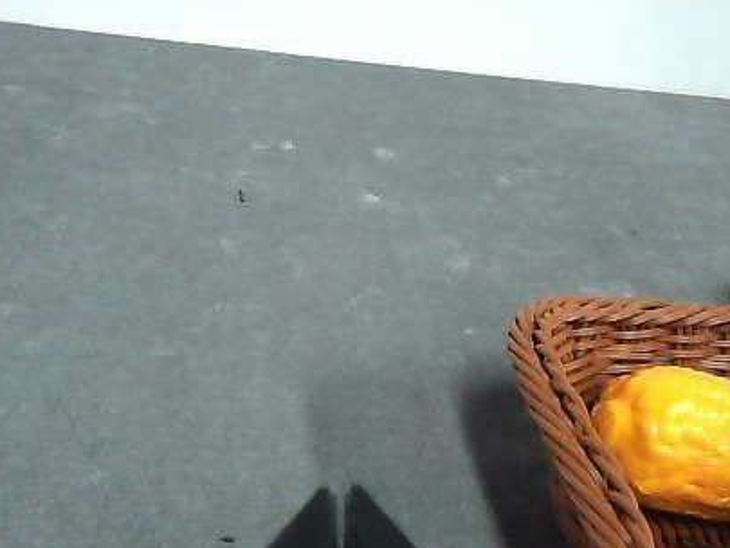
Q: Which is closer: the brown wicker basket at column 599, row 456, the yellow corn toy at column 725, row 440?
A: Of the yellow corn toy at column 725, row 440 and the brown wicker basket at column 599, row 456, the one nearer the lens is the brown wicker basket.
Q: Going by depth from the camera, is the point at column 155, row 94 the nearer one relative to the point at column 316, row 211? Return a boolean.
A: False
Q: If I'm looking through this camera, how far away is the point at column 685, row 233?
A: The point at column 685, row 233 appears at a camera distance of 524 millimetres.
Q: closer to camera: the point at column 547, row 361 or the point at column 303, row 280?
A: Of the two, the point at column 547, row 361 and the point at column 303, row 280, the one nearest the camera is the point at column 547, row 361.
Q: The point at column 233, row 491 is how far from the camera?
A: The point at column 233, row 491 is at a depth of 282 millimetres.
Q: how far away is the point at column 566, row 206 from the camera in this shot
A: The distance between the lens and the point at column 566, row 206 is 532 millimetres.
